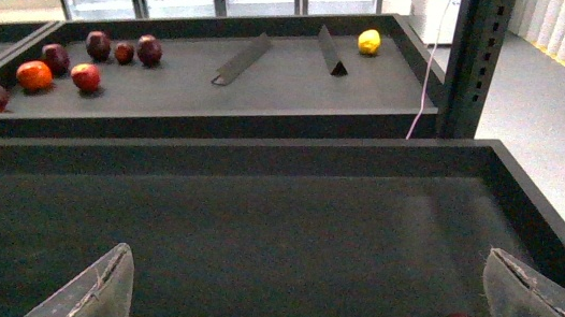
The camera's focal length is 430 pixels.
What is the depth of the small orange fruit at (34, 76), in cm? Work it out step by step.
Actual span ≈ 8.0 cm
Opposite edges: (34, 61), (34, 90)
Span in pixels = 90 − 61 = 29 px
Distance = focal length × actual span ÷ span in pixels = 430 × 8.0 ÷ 29 = 118.6 cm
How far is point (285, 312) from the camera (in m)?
0.571
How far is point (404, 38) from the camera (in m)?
1.309
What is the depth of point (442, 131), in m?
0.840
